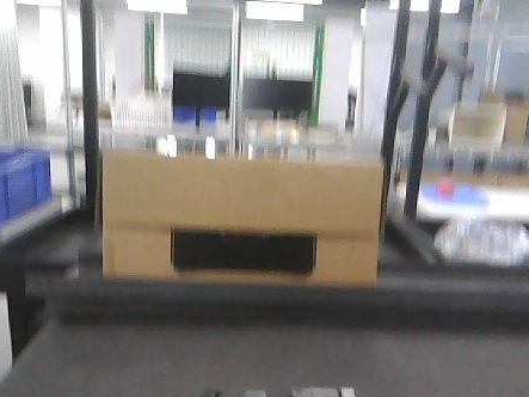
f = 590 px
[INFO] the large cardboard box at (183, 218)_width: 195 millimeters
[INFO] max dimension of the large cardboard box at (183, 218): 440 millimeters
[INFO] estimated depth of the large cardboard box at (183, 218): 941 millimeters
